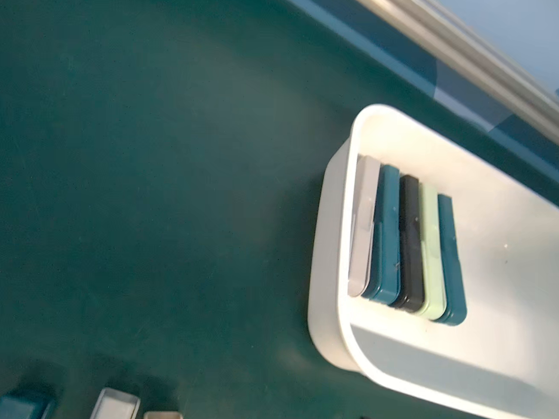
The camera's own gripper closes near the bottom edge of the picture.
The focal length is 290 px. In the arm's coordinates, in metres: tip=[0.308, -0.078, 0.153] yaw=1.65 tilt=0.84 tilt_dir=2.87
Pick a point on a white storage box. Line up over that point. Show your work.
White storage box: pixel (517, 367)
Where the gripper would land: (176, 377)
Error right in the image ≈ 0.402 m
Error up in the image ≈ 0.000 m
Image right, in the arm's axes = (cos(yaw), sin(yaw)) = (cos(1.65), sin(1.65)) = (-0.079, 0.997)
Image up, in the arm's axes = (-sin(yaw), cos(yaw)) = (-0.997, -0.079)
Move = error right × image right + error up × image up = 0.402 × (-0.079, 0.997) + 0.000 × (-0.997, -0.079) = (-0.032, 0.401) m
Goal = tip + move = (0.308, -0.078) + (-0.032, 0.401) = (0.276, 0.323) m
Distance to move = √((-0.032)² + 0.401²) = 0.402 m
Lined up before the move (within 0.02 m)? 0.402 ≥ 0.02, so no
